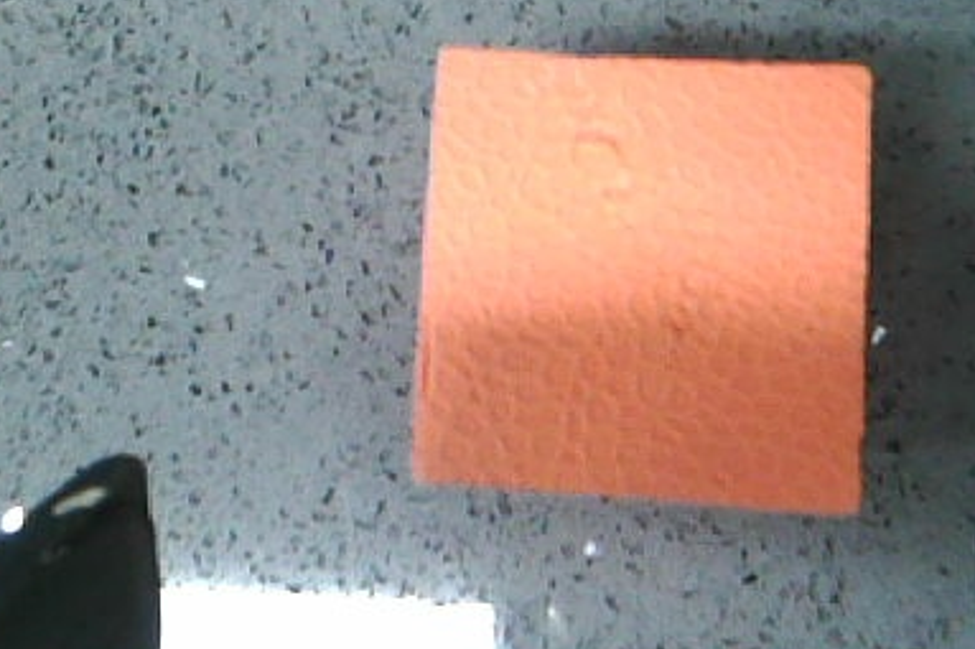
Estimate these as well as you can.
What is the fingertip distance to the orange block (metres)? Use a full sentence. The orange block is located 0.061 m from the end effector's fingertips.
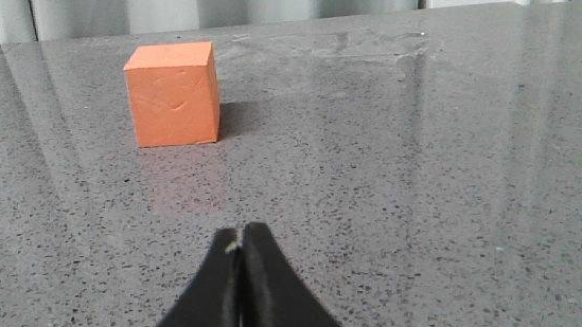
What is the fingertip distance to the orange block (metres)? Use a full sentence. The orange block is located 0.265 m from the end effector's fingertips.
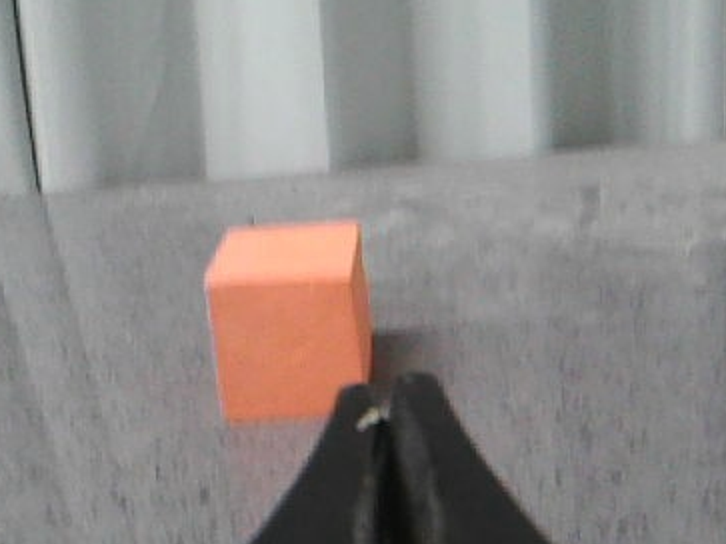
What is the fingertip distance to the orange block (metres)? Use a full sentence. The orange block is located 0.275 m from the end effector's fingertips.
